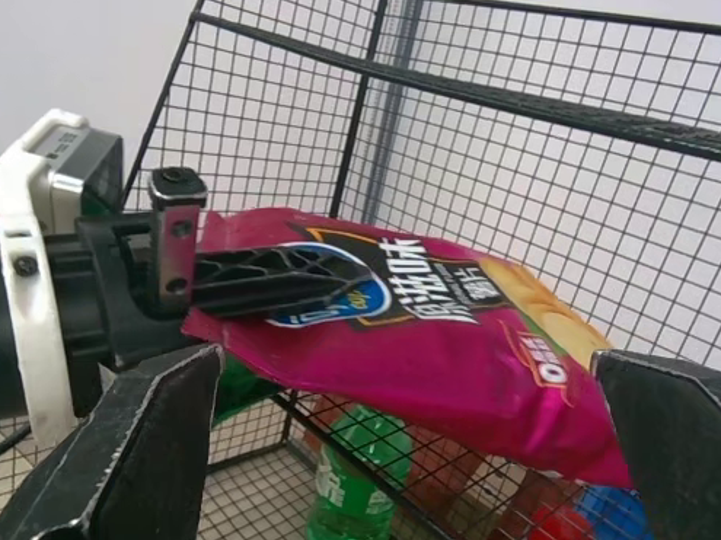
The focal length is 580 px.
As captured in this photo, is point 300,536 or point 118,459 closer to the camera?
point 118,459

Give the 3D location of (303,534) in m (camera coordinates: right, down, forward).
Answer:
(-0.042, 0.197, 0.413)

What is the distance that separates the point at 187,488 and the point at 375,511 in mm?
343

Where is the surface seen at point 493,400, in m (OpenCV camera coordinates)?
(0.045, 0.044, 0.191)

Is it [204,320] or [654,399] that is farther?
[204,320]

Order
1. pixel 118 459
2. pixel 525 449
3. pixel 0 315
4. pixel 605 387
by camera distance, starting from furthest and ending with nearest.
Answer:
pixel 525 449
pixel 0 315
pixel 605 387
pixel 118 459

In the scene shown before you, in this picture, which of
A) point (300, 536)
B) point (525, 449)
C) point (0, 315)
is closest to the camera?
point (0, 315)

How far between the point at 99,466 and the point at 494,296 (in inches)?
8.21

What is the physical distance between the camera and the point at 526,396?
19.5cm

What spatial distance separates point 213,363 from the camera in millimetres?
96

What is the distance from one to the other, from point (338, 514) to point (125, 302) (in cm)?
29.4

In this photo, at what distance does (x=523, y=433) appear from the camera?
0.634ft

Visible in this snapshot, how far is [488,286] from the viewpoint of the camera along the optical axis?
258 mm

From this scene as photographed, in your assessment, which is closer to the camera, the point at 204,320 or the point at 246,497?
the point at 204,320

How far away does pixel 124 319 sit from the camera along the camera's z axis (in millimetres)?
145

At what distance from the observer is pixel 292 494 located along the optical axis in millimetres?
455

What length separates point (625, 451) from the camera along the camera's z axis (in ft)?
0.301

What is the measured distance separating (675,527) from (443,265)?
185 mm

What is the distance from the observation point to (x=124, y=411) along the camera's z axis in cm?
7.2

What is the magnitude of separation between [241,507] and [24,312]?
13.56 inches

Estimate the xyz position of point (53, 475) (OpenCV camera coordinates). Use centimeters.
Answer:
(-3.4, 2.3, 6.1)

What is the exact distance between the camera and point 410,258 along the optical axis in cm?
25.1

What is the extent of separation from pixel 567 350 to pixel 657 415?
0.157 meters
